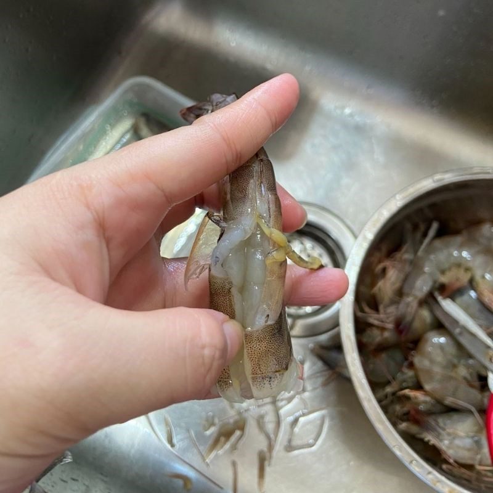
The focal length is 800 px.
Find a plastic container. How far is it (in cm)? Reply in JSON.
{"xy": [116, 123], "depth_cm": 48.8}
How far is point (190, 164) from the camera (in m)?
0.315
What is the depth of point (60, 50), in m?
0.466
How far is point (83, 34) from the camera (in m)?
0.473
